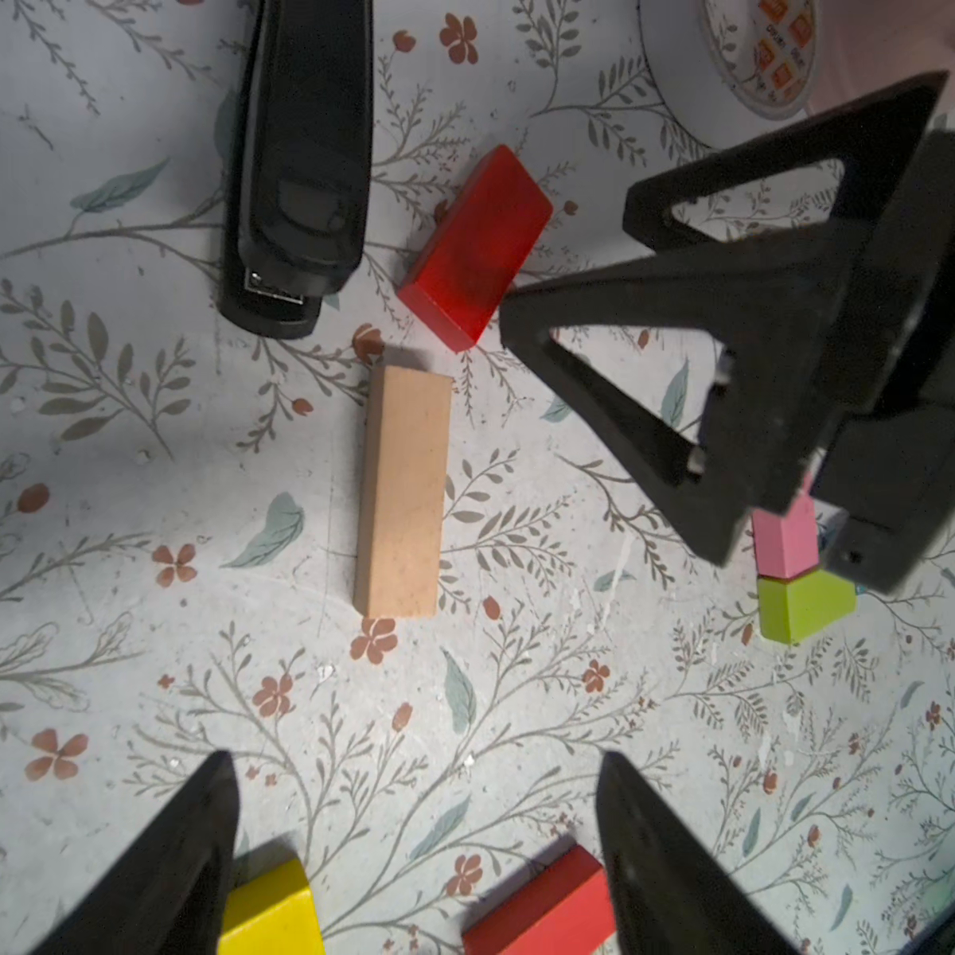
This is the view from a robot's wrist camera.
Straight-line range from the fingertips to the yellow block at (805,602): 26.0 centimeters.
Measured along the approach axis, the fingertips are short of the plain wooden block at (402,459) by 9.0 centimeters.
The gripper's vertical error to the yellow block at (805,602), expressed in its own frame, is 8.5 centimeters down.
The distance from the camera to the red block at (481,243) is 17.8 centimeters.
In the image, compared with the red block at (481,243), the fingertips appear lower.
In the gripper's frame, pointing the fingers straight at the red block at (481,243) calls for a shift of 2.3 centimeters right and 7.2 centimeters up.
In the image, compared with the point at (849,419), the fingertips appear lower.
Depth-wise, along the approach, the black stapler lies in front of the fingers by 7.2 centimeters.
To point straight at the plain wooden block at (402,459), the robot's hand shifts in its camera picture up.
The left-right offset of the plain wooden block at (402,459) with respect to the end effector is 0.4 centimeters left.
